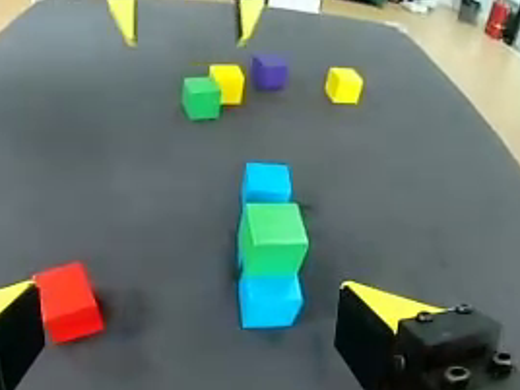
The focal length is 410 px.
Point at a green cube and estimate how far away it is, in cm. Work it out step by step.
Position in the image: (272, 235)
Opposite edges: (273, 204), (273, 276)
Size in pixels = 276 - 204 = 72 px
True size ~ 3.9 cm
Depth = focal length * true size / size in pixels = 410 * 3.9 / 72 = 22.2 cm
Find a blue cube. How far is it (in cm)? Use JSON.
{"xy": [272, 303], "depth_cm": 20.8}
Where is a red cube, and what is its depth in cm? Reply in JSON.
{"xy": [68, 305], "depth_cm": 19.1}
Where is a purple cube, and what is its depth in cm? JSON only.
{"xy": [266, 66], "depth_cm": 43.7}
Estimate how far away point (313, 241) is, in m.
0.28
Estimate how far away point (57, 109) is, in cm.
39.1
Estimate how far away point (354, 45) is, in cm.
59.7
